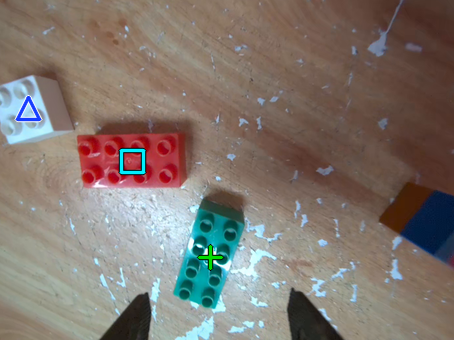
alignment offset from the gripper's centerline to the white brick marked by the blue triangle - Left 117 millimetres, then up 64 millimetres.
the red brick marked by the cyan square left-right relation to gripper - Left.
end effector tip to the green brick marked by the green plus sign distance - 51 millimetres.
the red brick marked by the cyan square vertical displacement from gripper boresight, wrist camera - Up 36 millimetres.
